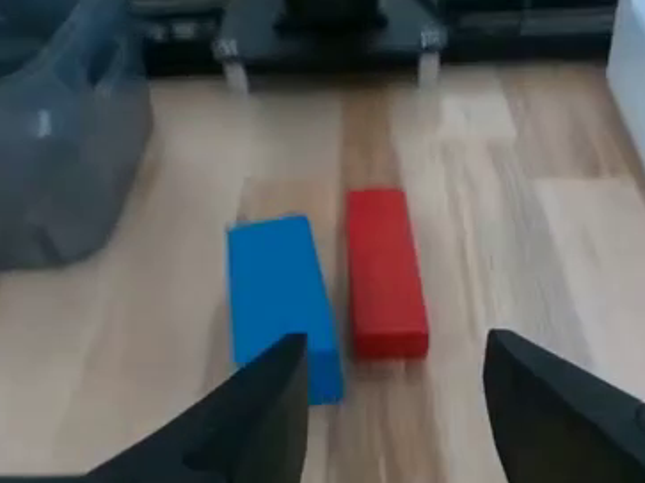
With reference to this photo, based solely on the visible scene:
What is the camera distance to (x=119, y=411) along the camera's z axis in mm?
190

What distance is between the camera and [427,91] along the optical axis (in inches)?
12.49

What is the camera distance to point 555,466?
0.249ft

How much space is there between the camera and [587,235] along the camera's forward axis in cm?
22.9

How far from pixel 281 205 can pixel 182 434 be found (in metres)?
0.20

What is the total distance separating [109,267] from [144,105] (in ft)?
0.31

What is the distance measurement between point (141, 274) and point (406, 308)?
0.359 feet

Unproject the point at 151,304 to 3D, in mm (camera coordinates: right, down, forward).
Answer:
(-65, 24, 223)

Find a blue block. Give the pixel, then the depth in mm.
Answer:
[285, 304], 180 mm

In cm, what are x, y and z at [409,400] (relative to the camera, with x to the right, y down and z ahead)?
(2.8, 5.1, 18.3)

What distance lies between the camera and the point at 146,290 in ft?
0.75

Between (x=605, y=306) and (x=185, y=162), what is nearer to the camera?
(x=605, y=306)

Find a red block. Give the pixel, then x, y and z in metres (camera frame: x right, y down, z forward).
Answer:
(384, 270), at (0.022, 0.011, 0.207)

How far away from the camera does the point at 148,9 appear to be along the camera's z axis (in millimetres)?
371

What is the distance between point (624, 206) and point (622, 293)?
0.05m

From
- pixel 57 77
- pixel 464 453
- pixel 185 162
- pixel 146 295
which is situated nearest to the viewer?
pixel 464 453

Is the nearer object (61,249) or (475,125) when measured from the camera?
(61,249)

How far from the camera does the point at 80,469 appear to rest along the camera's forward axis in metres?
0.18

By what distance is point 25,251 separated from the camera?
0.768 feet
